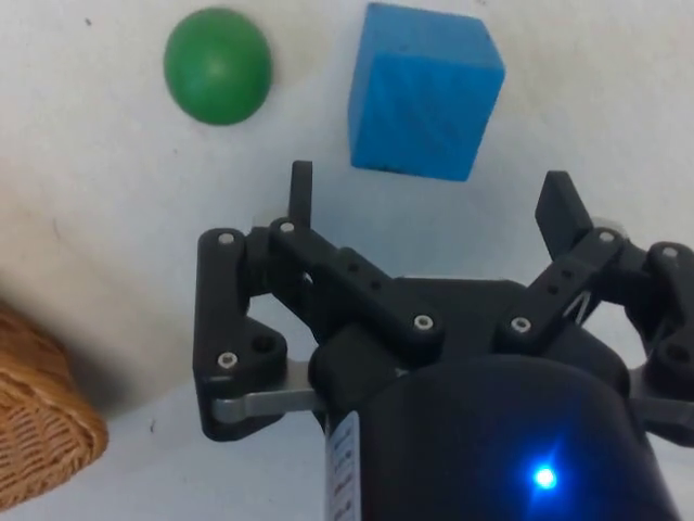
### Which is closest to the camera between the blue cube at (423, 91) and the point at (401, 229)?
the blue cube at (423, 91)

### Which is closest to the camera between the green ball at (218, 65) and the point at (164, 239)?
the green ball at (218, 65)

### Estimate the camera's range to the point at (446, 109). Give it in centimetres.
24.9 cm

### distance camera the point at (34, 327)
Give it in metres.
0.385 m

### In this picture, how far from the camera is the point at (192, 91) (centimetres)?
25.0 cm

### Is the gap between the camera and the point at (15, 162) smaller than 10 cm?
no

